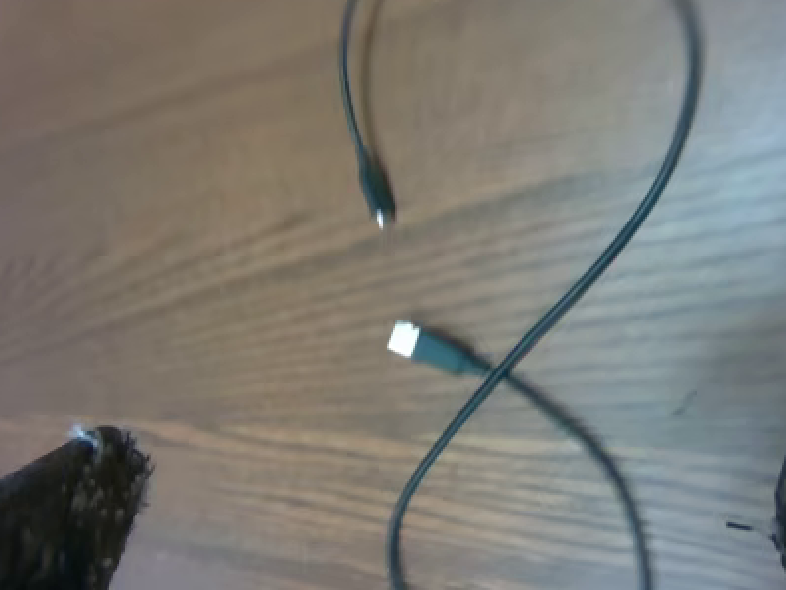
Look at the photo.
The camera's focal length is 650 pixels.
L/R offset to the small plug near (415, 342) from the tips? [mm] left by 26
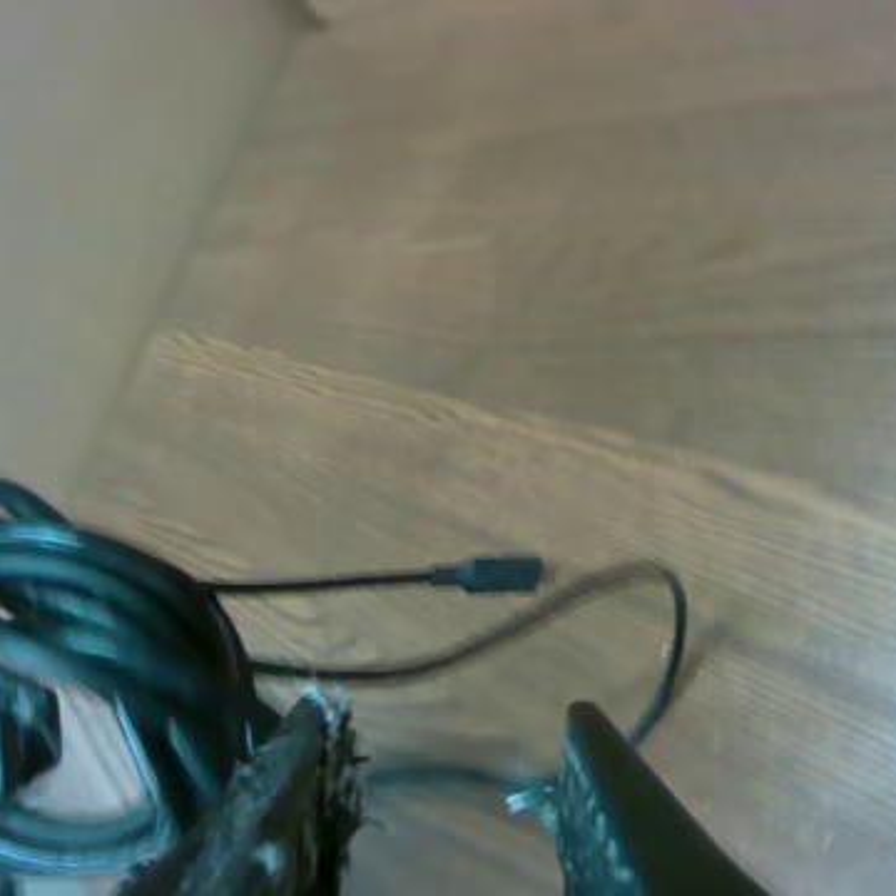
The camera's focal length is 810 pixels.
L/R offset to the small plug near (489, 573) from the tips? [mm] right by 9
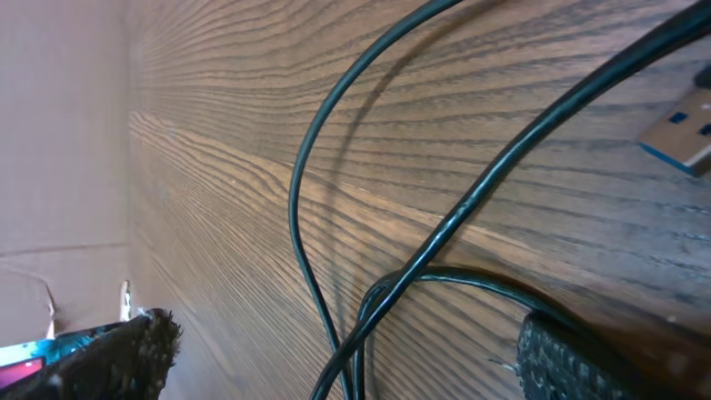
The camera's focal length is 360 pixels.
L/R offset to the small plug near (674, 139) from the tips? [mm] right by 69
